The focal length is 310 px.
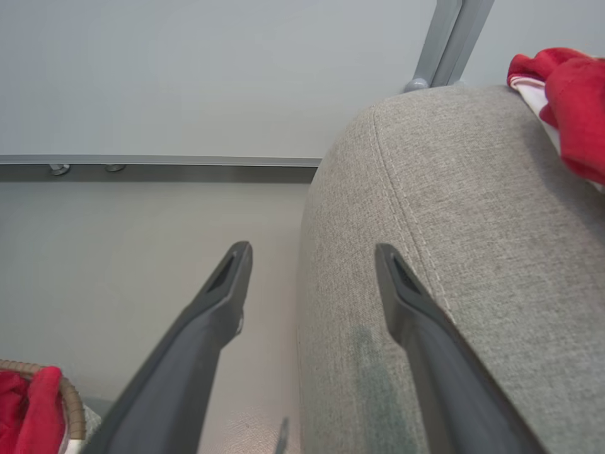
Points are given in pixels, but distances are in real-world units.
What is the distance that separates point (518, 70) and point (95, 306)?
1.859 ft

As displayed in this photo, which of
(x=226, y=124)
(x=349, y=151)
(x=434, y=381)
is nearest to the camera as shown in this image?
(x=434, y=381)

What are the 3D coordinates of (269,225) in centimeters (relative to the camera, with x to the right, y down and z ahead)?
(-6.1, -0.2, 57.0)

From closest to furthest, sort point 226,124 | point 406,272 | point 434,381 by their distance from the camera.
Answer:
point 434,381 → point 406,272 → point 226,124

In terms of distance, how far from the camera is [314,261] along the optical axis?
221 millimetres

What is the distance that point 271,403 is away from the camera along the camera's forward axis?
385 mm

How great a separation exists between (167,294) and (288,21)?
1.407ft

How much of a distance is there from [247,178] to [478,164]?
1.758ft

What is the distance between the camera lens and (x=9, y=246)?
503 mm

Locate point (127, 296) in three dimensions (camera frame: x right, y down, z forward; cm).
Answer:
(-26.4, 10.5, 46.2)

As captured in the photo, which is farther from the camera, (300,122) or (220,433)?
(300,122)

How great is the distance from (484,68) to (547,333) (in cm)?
51.0

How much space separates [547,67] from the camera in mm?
206

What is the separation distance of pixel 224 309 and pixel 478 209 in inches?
4.93

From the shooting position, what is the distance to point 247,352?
1.387 ft

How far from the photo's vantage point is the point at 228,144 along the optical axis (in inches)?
21.77

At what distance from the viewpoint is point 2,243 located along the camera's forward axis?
505mm

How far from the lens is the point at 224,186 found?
0.630 metres

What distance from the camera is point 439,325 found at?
75 mm

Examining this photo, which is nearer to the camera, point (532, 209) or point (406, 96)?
point (532, 209)

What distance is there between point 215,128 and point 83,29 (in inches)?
8.53

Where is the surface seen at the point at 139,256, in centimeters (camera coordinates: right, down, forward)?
(-27.0, 5.0, 50.7)

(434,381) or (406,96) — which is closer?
(434,381)
